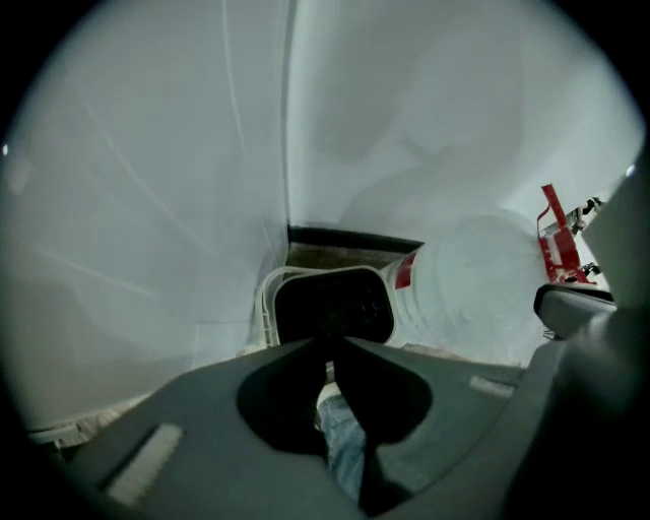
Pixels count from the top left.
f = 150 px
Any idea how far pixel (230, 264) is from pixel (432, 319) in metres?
about 0.310 m
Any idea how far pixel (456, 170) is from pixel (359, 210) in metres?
about 0.238 m
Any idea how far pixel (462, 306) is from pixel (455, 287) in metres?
about 0.030 m
